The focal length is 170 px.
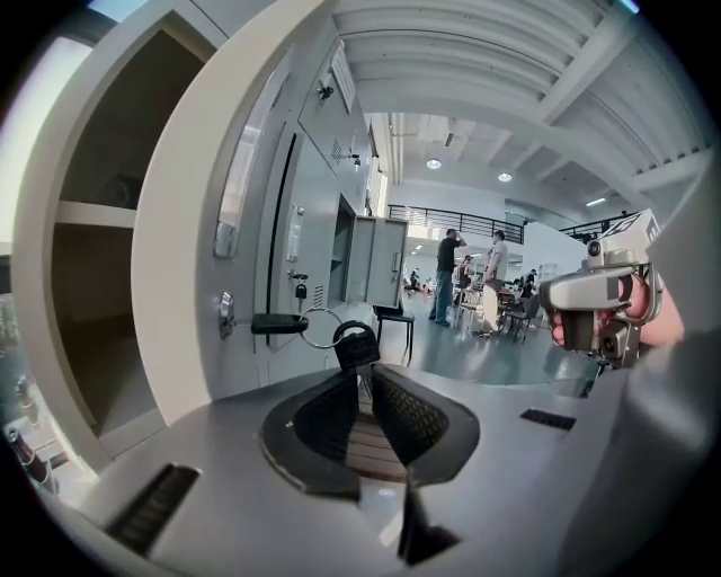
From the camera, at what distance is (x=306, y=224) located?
1.195 feet

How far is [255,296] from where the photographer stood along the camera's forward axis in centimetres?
25.7

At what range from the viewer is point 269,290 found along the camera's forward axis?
0.29m

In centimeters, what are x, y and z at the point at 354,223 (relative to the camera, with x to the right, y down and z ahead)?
(-3.1, -28.9, 79.4)

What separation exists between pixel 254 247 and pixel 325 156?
332 mm

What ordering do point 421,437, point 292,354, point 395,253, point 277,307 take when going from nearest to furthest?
point 421,437 → point 277,307 → point 292,354 → point 395,253

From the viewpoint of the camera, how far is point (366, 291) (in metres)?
0.81

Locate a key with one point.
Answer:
(277, 322)

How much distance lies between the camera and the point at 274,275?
0.29 metres

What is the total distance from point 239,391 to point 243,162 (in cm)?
35.6

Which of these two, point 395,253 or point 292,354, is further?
point 395,253

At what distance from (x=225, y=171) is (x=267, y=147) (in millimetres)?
96

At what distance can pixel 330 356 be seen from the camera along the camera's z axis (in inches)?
26.68

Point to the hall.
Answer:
[451,275]

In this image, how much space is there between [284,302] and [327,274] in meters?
0.24

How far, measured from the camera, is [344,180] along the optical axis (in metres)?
0.55

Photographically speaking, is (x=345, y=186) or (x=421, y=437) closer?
(x=421, y=437)

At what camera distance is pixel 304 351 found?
0.45 m

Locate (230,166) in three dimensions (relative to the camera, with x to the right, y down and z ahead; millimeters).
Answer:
(-169, -152, 162)
